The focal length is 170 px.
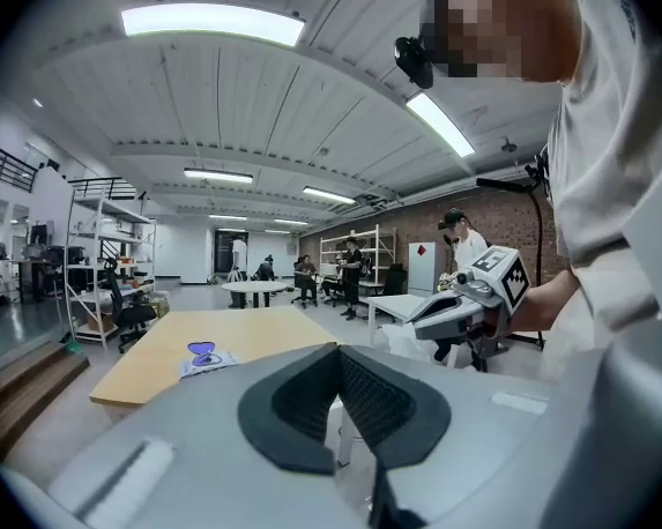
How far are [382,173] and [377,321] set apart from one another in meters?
3.04

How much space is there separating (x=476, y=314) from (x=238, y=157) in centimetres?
335.3

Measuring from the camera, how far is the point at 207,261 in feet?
20.53

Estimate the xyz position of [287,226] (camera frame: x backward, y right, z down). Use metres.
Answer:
(-6.104, -1.591, -1.357)

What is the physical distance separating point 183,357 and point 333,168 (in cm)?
351.0

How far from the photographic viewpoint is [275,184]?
394.9cm

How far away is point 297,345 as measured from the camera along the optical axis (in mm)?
828

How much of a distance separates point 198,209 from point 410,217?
6.90 metres

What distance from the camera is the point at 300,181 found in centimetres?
383.7

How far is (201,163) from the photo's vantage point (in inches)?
98.32

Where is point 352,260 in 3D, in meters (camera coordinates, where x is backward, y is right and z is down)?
(-3.380, 0.430, -0.079)

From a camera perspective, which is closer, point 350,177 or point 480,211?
point 480,211

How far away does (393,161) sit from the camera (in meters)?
2.73

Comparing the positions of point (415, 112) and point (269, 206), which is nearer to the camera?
point (415, 112)

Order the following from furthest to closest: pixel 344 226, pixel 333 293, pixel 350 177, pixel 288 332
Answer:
pixel 344 226 > pixel 333 293 > pixel 350 177 > pixel 288 332

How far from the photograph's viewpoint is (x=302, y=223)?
19.276ft

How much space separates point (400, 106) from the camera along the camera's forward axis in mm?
1322

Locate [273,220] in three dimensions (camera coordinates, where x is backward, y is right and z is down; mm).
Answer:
(-5740, -1999, -1533)

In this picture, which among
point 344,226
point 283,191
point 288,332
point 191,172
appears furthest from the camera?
point 344,226

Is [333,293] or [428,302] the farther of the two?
[333,293]

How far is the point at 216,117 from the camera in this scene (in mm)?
1570

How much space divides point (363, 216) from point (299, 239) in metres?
2.69

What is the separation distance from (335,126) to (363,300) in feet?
11.66
